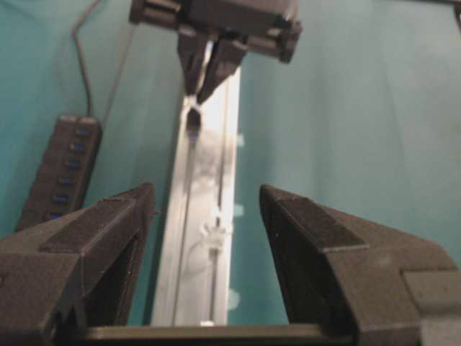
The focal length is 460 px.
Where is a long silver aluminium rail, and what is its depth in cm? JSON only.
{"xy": [192, 280], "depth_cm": 38.6}
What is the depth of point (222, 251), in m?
0.404
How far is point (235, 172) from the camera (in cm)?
48.5
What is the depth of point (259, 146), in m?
0.509
